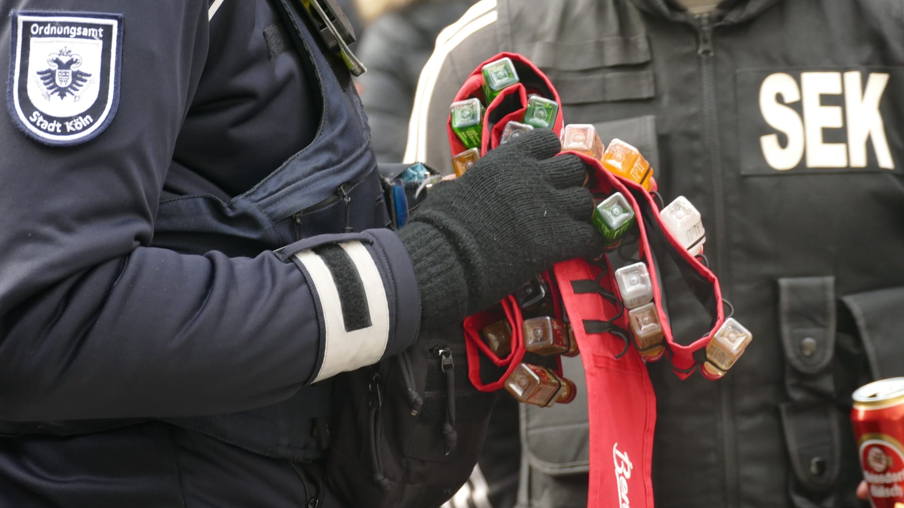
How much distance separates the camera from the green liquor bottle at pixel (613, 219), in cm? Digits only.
87.6
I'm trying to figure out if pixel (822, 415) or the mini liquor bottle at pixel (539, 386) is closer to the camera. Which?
mini liquor bottle at pixel (539, 386)
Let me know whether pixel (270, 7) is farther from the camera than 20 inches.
Yes.
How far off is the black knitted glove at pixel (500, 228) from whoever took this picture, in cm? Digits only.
83.6
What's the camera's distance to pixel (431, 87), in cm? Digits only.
117.3
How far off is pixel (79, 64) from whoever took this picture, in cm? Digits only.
68.8
